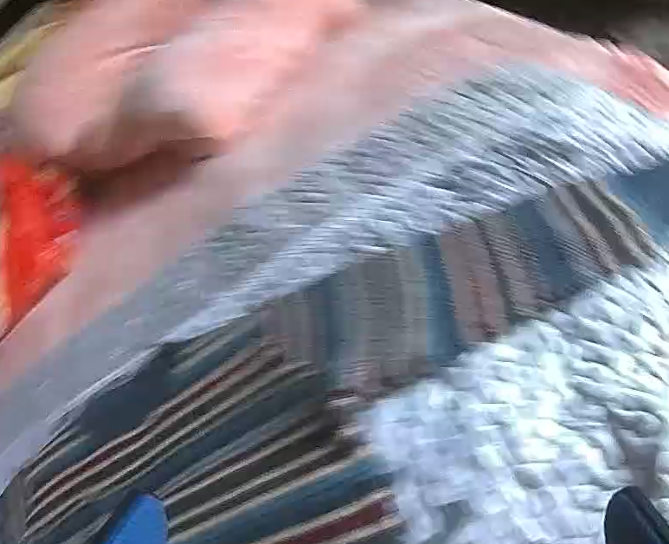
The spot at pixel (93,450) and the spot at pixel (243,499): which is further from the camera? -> The spot at pixel (93,450).
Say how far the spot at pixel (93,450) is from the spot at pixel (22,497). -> 15.2 cm.
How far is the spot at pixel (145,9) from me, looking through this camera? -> 102.7 cm.
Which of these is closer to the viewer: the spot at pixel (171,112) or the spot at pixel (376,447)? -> The spot at pixel (376,447).
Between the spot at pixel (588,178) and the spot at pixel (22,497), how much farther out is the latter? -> 9.7 cm.
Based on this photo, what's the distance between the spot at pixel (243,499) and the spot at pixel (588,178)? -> 41.7 cm.
